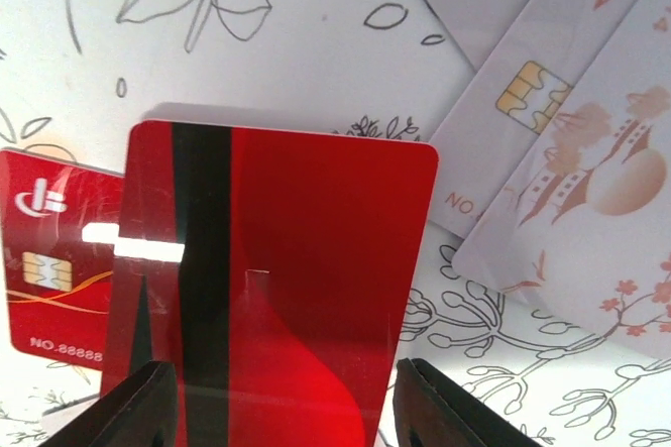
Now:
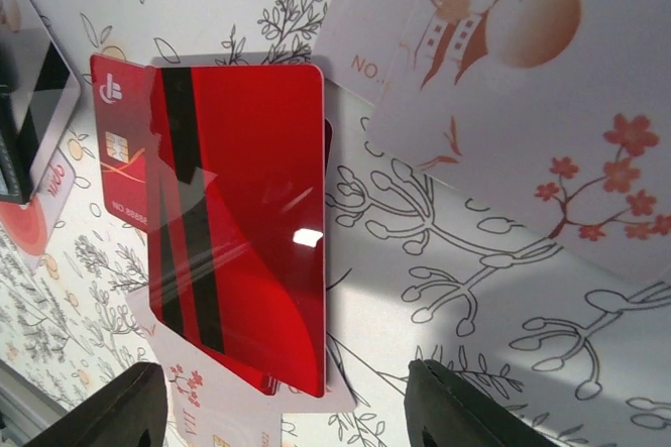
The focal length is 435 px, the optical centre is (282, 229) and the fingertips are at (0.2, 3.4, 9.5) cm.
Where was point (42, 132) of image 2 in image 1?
out of view
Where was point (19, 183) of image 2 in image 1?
out of view
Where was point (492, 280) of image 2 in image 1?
[544, 368]
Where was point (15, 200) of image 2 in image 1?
out of view
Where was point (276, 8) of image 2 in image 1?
[352, 132]
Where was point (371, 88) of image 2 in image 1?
[463, 221]
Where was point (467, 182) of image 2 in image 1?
[545, 300]
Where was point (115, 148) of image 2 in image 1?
[44, 274]
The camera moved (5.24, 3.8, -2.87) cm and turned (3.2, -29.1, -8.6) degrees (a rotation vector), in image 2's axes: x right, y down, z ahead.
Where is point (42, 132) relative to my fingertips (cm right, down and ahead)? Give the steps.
In image 1: out of view, so can't triangulate
Estimated depth ~ 15.9 cm
Right of the camera = (x - centre x) * depth / focal length = (42 - 282) * 15.9 / 435 = -8.8 cm
Down from the camera = (y - centre y) * depth / focal length = (132 - 229) * 15.9 / 435 = -3.5 cm
From the fingertips = (right, down, depth) - fingertips = (-8.8, -3.5, 15.9) - (0.2, 3.4, 9.5) = (-9.0, -6.9, 6.4) cm
If I closed now, would that point be between the fingertips? no
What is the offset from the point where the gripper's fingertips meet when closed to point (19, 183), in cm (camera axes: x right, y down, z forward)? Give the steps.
In image 1: out of view, so can't triangulate
Estimated depth ~ 17.3 cm
Right of the camera ~ -10.6 cm
Down from the camera ~ -1.9 cm
From the fingertips = (right, down, depth) - fingertips = (-10.6, -1.9, 17.3) - (0.2, 3.4, 9.5) = (-10.8, -5.3, 7.8) cm
If I closed now, would that point be between the fingertips? no
